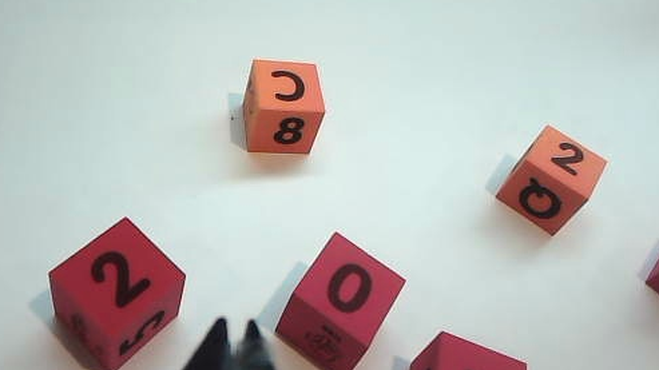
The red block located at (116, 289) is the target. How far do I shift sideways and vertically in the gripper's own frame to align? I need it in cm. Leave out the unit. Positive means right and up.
[-8.5, -16.2]
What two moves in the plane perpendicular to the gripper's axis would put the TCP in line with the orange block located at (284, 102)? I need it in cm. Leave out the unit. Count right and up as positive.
[-0.1, -13.4]
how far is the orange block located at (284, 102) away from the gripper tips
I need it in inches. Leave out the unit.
13.6
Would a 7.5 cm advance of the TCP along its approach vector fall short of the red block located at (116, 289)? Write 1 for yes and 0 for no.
1
